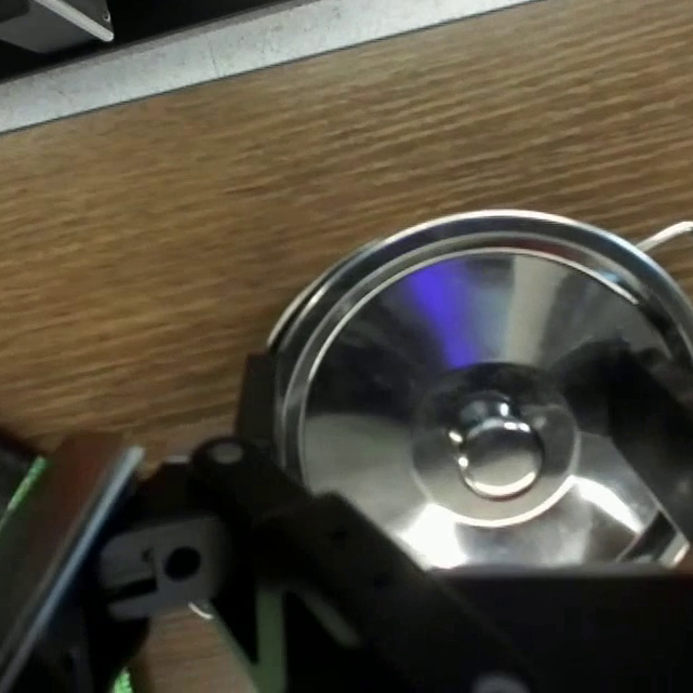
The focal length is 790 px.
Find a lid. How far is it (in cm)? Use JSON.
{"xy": [439, 337], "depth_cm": 16.7}
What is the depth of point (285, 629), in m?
0.100
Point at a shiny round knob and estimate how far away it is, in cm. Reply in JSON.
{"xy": [497, 448], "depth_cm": 16.4}
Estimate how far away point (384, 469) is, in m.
0.173
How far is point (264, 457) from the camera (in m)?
0.119
